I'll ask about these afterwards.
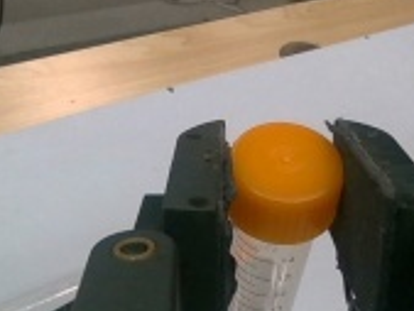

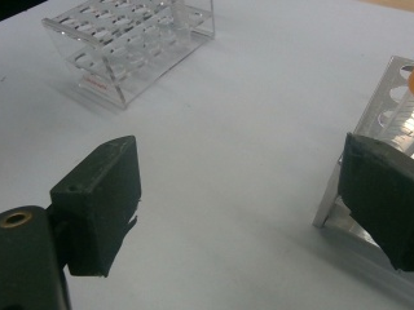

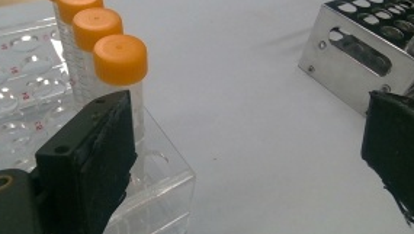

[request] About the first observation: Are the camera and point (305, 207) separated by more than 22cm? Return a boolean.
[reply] False
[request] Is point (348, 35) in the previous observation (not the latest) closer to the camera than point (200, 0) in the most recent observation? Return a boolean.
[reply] True
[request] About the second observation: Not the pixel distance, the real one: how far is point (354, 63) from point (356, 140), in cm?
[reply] 24.6
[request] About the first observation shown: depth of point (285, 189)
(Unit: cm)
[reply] 9.3
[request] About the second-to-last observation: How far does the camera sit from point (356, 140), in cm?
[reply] 8.9
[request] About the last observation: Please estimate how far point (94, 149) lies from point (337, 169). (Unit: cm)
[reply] 22.2
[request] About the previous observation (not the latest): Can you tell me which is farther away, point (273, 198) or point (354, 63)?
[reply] point (354, 63)
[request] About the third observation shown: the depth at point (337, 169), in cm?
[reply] 24.9
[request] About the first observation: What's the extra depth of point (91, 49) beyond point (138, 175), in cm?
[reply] 12.9
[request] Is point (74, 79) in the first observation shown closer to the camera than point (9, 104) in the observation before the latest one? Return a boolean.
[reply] False
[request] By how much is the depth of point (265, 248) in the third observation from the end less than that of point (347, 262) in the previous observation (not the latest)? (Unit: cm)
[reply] 7.3
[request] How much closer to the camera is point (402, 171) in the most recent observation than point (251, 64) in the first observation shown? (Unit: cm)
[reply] 38.6
